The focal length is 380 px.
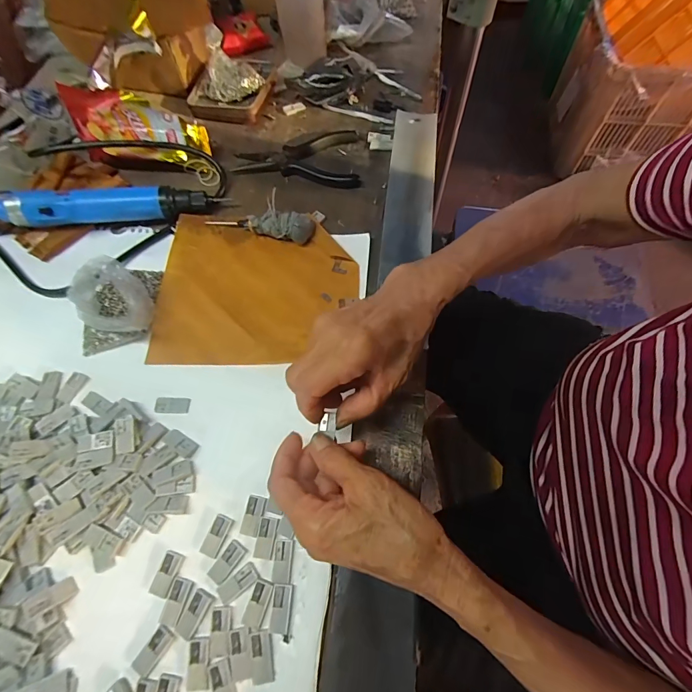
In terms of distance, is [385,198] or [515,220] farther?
[385,198]

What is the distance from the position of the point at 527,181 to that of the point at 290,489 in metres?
1.510

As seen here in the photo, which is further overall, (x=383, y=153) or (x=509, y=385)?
(x=509, y=385)

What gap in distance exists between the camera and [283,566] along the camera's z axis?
269mm

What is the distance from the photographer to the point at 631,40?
1022mm

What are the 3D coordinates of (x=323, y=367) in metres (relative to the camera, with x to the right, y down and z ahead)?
(-0.014, 0.013, 0.229)

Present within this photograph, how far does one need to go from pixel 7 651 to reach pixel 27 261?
353mm

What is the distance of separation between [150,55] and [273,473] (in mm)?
557

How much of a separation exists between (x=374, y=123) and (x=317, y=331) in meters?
0.377

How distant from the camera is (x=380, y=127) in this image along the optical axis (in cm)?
48.5

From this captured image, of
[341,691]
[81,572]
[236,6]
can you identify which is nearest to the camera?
[341,691]

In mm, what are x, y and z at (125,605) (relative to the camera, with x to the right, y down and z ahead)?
(-155, 182, 263)

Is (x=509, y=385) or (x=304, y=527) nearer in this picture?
(x=304, y=527)

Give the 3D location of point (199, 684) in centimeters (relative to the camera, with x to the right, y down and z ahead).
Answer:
(-9.4, 21.8, 24.1)

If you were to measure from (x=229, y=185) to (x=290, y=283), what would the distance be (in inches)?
6.81

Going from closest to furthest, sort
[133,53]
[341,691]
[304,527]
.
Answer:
[304,527], [341,691], [133,53]

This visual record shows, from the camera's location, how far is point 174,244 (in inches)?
15.81

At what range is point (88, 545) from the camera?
0.902ft

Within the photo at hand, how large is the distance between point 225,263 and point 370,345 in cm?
24.0

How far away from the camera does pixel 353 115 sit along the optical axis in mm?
504

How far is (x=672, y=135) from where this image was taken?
115.4 cm

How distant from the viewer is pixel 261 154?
47.0 cm

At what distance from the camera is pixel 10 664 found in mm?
241
